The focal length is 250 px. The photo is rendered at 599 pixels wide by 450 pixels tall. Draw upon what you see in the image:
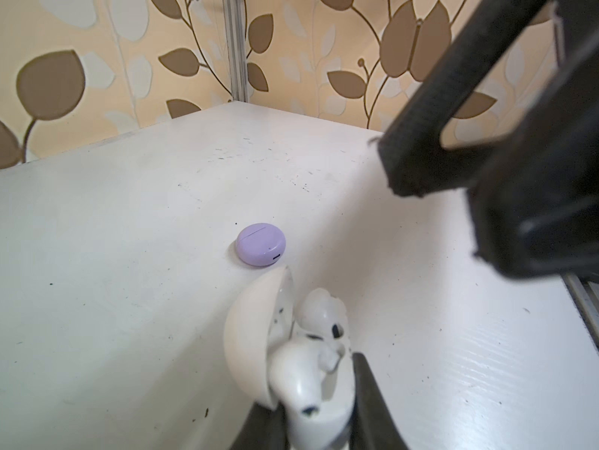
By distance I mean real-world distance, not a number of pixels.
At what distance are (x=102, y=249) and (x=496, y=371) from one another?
36.3 cm

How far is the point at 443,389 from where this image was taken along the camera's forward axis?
16.8cm

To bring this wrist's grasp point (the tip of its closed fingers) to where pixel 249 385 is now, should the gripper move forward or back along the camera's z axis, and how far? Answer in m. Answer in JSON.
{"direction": "back", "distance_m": 0.027}

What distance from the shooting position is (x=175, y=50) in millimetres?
580

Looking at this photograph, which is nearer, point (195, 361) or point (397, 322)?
point (195, 361)

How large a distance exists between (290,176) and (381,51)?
414 millimetres

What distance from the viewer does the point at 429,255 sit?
0.889ft

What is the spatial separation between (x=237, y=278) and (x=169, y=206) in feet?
0.49

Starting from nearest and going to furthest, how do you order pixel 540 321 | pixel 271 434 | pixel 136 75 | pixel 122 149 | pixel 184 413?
pixel 271 434 → pixel 184 413 → pixel 540 321 → pixel 122 149 → pixel 136 75

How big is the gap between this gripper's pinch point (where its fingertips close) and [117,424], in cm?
14.2

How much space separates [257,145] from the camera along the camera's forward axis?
0.49 metres

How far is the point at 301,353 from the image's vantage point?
72mm

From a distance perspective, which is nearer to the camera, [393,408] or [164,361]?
[393,408]

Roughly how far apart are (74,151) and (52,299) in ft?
1.02

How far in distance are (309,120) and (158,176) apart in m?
0.38

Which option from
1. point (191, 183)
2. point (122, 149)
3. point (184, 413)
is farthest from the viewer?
point (122, 149)

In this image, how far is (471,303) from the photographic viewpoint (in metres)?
0.22

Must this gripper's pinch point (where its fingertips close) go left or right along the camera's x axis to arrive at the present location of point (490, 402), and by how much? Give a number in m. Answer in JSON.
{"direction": "right", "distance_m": 0.123}

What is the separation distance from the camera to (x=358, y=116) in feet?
2.20

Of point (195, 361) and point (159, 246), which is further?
point (159, 246)

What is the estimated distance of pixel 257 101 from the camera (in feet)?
2.61

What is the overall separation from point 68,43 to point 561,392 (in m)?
0.72

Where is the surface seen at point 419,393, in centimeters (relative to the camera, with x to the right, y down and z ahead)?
(8.3, 10.9, 16.6)

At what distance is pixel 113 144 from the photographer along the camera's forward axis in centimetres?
46.1

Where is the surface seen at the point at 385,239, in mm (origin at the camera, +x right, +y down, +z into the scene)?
(103, 16, 290)

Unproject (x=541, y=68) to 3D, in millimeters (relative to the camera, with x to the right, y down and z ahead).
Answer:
(484, -292, 459)

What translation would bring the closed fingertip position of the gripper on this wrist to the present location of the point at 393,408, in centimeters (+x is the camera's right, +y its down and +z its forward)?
(5.4, 6.3, 6.5)
